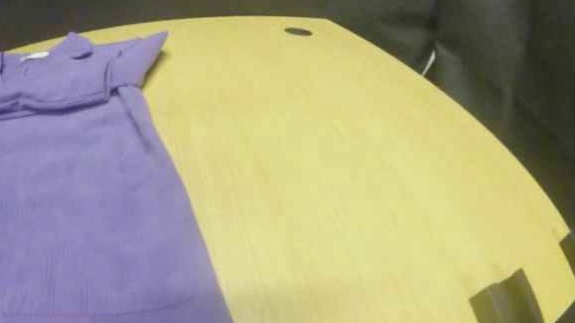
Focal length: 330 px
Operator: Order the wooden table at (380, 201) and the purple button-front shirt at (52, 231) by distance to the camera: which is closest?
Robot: The purple button-front shirt
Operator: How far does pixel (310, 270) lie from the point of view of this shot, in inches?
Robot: 7.4 in
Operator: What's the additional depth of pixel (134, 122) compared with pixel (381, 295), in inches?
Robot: 4.0 in
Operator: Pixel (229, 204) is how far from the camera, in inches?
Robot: 8.7 in
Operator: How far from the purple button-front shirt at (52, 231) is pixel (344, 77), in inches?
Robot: 16.0 in
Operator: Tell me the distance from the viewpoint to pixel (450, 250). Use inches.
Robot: 8.6 in
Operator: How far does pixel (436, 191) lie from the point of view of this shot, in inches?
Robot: 10.6 in
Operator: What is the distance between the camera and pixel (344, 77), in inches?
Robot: 17.2 in
